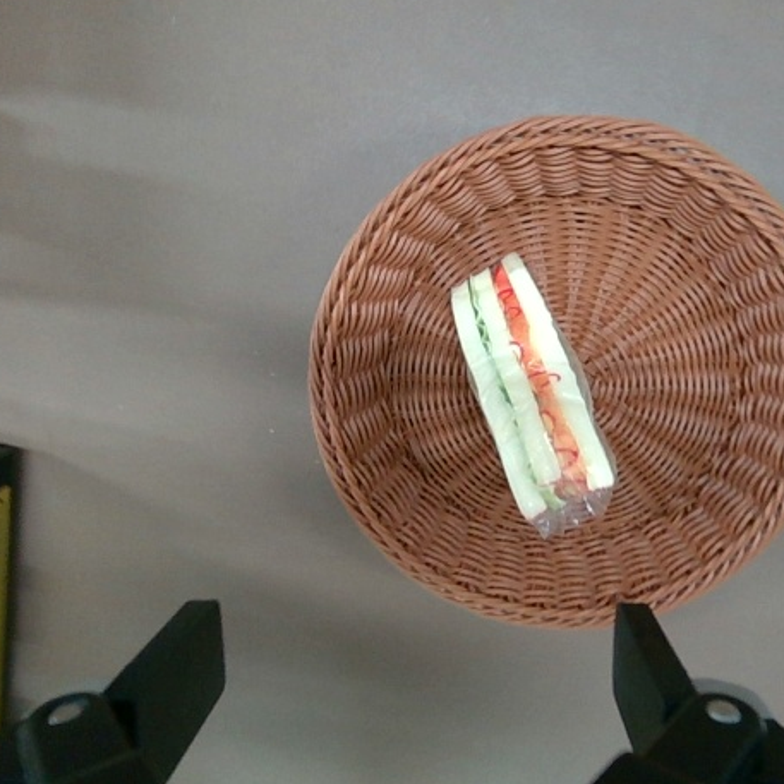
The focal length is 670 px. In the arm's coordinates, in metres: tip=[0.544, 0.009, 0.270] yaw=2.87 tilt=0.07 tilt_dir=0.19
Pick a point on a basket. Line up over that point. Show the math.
Basket: at (726, 306)
Going straight down, the gripper lands at: (478, 399)
Gap right in the picture ≈ 0.149 m
Gap up in the picture ≈ 0.057 m
Picture right, in the arm's axes = (cos(yaw), sin(yaw)) = (cos(2.87), sin(2.87)) = (-0.963, 0.268)
Picture up, in the arm's axes = (-sin(yaw), cos(yaw)) = (-0.268, -0.963)
Move = gap right × picture right + gap up × picture up = 0.149 × (-0.963, 0.268) + 0.057 × (-0.268, -0.963) = (-0.159, -0.015) m
Target = tip + move = (0.544, 0.009) + (-0.159, -0.015) = (0.385, -0.006) m
Length of the move = √((-0.159)² + (-0.015)²) = 0.160 m
Lined up to begin with (within 0.02 m)? 0.160 ≥ 0.02, so no
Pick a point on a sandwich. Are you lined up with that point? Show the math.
Sandwich: at (532, 385)
Going straight down, the gripper lands at: (478, 399)
Gap right in the picture ≈ 0.032 m
Gap up in the picture ≈ 0.023 m
Picture right, in the arm's axes = (cos(yaw), sin(yaw)) = (cos(2.87), sin(2.87)) = (-0.963, 0.268)
Picture up, in the arm's axes = (-sin(yaw), cos(yaw)) = (-0.268, -0.963)
Move = gap right × picture right + gap up × picture up = 0.032 × (-0.963, 0.268) + 0.023 × (-0.268, -0.963) = (-0.037, -0.014) m
Target = tip + move = (0.544, 0.009) + (-0.037, -0.014) = (0.507, -0.005) m
Length of the move = √((-0.037)² + (-0.014)²) = 0.040 m
Lined up (within 0.02 m)? 0.040 ≥ 0.02, so no
